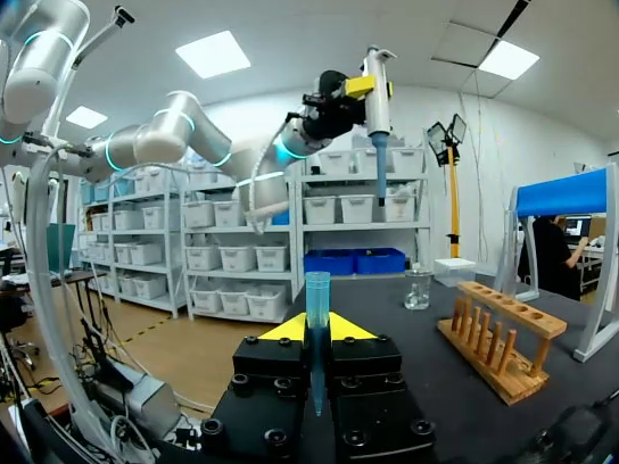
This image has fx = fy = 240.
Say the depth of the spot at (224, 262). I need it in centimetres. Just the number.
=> 215
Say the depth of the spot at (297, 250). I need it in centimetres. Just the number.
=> 203
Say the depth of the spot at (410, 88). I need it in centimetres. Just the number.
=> 235
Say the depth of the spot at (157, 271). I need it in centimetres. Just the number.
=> 228
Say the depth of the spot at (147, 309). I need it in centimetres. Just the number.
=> 234
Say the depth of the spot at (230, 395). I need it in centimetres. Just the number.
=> 7
